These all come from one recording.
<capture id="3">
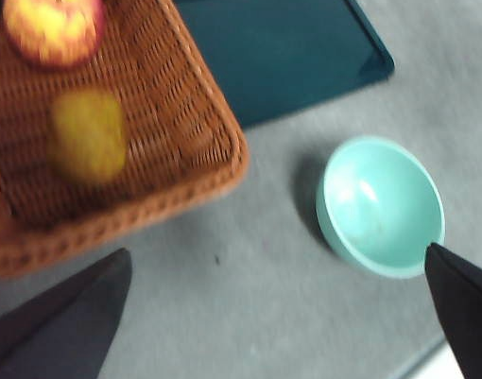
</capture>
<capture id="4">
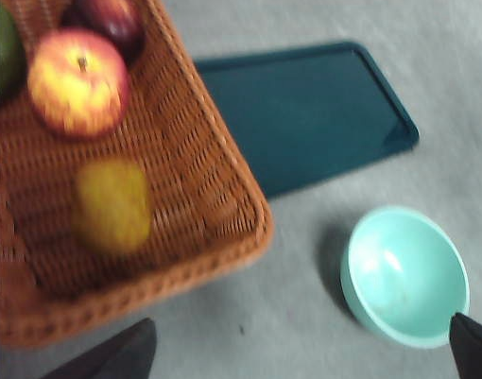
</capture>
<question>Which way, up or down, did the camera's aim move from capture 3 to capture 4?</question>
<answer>up</answer>
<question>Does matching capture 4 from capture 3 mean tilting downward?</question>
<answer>no</answer>
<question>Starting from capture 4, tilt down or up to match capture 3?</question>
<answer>down</answer>
